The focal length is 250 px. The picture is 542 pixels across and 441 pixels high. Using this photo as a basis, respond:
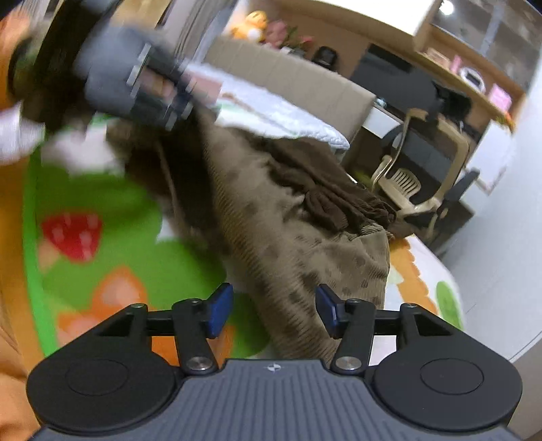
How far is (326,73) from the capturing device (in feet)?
4.467

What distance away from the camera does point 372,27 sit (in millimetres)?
1272

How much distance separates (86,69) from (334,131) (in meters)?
1.343

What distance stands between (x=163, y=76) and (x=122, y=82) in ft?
0.173

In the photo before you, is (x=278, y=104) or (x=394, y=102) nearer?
(x=278, y=104)

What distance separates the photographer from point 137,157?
266 millimetres

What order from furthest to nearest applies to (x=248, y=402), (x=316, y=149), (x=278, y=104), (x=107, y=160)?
(x=278, y=104), (x=316, y=149), (x=107, y=160), (x=248, y=402)

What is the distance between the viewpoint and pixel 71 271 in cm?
13.2

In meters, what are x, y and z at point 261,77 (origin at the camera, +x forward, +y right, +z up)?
(1.567, -0.095, 1.105)

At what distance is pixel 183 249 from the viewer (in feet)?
0.662

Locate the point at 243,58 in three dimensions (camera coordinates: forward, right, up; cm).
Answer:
(159.5, -24.0, 132.3)

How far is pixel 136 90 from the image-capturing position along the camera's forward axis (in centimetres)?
16.4

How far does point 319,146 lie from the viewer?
1.481ft

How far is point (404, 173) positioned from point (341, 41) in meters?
1.373

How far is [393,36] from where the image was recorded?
1.233 meters

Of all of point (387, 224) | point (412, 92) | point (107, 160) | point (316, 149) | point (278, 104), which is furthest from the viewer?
point (412, 92)

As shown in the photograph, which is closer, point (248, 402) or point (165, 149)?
point (248, 402)

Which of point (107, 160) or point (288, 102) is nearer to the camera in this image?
point (107, 160)

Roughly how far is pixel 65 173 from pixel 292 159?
316 millimetres

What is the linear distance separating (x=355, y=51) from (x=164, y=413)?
2301mm

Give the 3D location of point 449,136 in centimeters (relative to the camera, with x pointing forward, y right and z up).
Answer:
(88.9, 79.5, 43.8)

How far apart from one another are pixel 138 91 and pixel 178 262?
148 millimetres

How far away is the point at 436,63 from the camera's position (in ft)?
4.037
